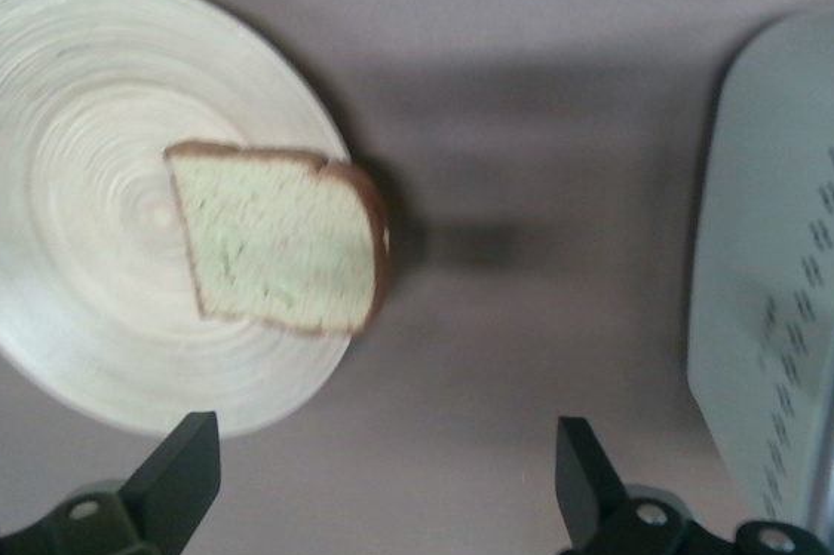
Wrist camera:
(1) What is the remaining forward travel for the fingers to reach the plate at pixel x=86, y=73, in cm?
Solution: ~21.0 cm
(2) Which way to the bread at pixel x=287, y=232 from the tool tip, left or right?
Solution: left
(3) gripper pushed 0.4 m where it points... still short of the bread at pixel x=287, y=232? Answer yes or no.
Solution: no
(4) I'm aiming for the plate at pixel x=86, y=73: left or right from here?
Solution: left
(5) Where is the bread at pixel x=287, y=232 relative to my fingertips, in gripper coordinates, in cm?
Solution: left by 7.3 cm, up by 3.2 cm, forward by 18.2 cm
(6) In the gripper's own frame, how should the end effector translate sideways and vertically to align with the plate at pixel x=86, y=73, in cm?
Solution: left by 20.2 cm, up by 12.8 cm
